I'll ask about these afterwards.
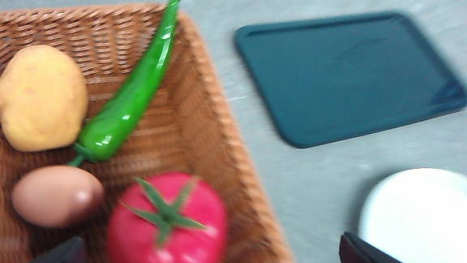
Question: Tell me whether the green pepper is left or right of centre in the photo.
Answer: Left

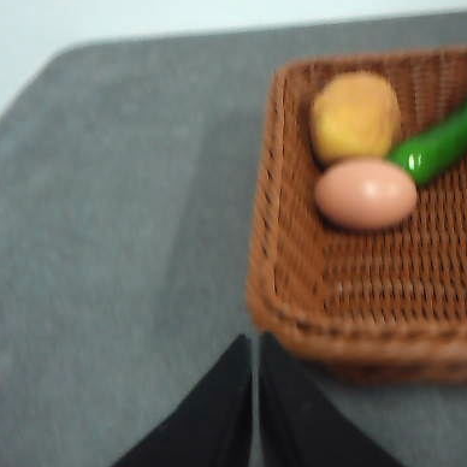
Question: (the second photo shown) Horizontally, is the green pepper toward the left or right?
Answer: Right

